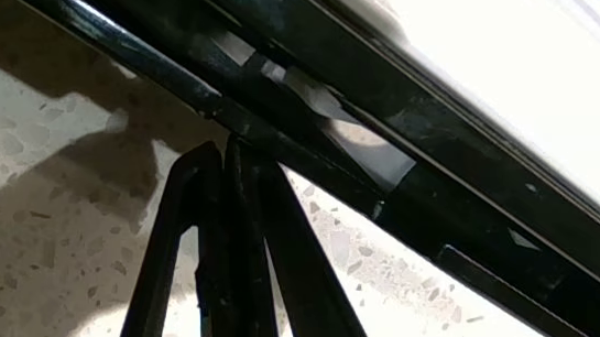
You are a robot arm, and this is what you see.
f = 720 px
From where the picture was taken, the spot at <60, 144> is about 0.15 m away.
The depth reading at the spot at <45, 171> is 0.15 m.
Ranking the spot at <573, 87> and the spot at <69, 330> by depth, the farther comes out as the spot at <69, 330>.
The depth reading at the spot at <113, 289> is 0.16 m.
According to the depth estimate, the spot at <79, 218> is 0.15 m from the camera.
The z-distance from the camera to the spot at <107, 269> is 0.16 m.
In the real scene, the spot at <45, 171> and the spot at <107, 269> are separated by 0.03 m, point to point.
